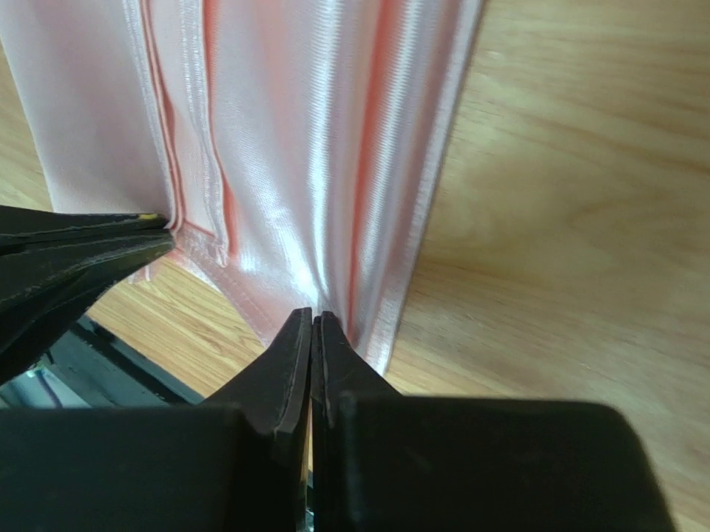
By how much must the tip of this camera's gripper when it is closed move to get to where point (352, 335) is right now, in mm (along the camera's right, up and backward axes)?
(13, -6, -4)

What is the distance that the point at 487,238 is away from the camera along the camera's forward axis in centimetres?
11.5

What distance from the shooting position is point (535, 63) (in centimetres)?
9.0

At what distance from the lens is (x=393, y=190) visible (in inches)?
4.70

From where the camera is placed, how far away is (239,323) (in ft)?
0.665

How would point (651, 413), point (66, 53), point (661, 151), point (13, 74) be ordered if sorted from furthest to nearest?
point (13, 74), point (66, 53), point (651, 413), point (661, 151)

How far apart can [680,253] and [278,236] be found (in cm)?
10.2

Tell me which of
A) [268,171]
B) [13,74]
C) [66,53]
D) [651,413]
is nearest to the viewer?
[651,413]

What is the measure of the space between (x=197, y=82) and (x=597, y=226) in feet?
0.369

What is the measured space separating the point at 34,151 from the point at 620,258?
26.4 cm

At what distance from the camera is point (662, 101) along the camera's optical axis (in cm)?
8.3

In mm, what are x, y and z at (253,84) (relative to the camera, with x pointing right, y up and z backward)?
(-28, 49, -127)

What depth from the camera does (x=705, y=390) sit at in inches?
4.13

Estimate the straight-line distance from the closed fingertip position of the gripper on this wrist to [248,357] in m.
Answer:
0.079

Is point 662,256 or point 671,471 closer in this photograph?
point 662,256

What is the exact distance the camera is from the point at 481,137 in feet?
0.337

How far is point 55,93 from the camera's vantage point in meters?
0.180

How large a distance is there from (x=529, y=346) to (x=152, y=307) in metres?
0.196

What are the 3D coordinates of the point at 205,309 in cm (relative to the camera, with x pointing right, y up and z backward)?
(-6.9, -2.0, -21.4)

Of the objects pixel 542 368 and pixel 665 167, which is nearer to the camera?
pixel 665 167

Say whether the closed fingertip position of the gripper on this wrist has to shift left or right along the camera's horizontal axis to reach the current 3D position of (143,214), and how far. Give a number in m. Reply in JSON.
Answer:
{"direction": "left", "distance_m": 0.064}

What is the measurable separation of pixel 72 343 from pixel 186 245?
27.2 cm

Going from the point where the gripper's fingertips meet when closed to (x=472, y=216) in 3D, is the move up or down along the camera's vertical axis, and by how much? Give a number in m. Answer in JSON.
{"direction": "up", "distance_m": 0.028}

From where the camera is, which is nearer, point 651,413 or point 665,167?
point 665,167

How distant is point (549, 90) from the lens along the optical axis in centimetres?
9.1

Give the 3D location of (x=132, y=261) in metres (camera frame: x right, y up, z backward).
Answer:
(-0.081, 0.001, -0.165)

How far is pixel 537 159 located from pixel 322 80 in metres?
0.052
